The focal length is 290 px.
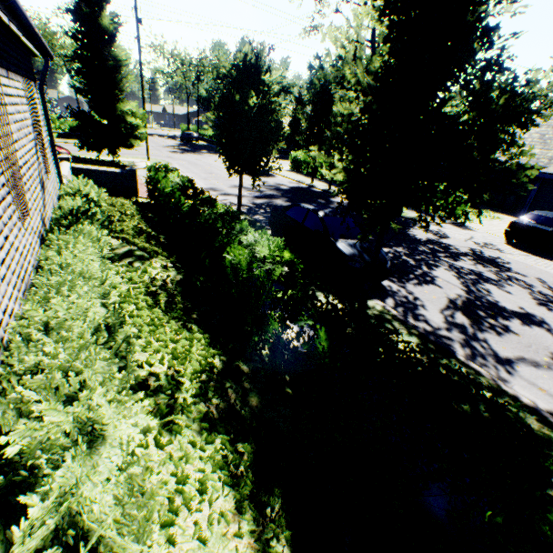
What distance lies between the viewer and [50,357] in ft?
7.26

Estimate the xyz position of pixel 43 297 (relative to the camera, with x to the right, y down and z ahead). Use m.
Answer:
(-2.44, 0.22, 3.01)

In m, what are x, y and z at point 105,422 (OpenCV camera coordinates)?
(-1.25, 1.07, 2.11)

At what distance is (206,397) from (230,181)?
19.8m

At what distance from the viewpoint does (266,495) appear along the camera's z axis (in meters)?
3.02

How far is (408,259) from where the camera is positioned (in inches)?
436

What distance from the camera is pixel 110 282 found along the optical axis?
4148 millimetres

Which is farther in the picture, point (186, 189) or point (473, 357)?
point (186, 189)

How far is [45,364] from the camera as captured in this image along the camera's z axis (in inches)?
90.9

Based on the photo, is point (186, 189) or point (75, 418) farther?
point (186, 189)

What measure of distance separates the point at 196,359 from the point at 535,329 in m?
8.49

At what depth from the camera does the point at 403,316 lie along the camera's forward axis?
718cm

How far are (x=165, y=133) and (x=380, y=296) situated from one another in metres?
72.9

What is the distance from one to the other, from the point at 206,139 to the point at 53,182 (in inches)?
2051

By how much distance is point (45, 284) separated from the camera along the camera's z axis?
3.54 m

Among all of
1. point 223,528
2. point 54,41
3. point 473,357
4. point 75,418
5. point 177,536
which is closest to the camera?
point 75,418

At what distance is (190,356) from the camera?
4.20m

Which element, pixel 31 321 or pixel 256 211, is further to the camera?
pixel 256 211

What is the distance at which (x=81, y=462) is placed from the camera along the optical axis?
6.13 ft

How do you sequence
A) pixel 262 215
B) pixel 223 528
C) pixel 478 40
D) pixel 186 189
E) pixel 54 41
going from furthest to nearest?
pixel 54 41 > pixel 262 215 > pixel 186 189 > pixel 478 40 > pixel 223 528

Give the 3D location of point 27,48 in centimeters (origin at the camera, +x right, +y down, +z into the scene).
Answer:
(-516, -473, 599)

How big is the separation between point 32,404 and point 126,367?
0.86 metres

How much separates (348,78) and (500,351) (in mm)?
6580
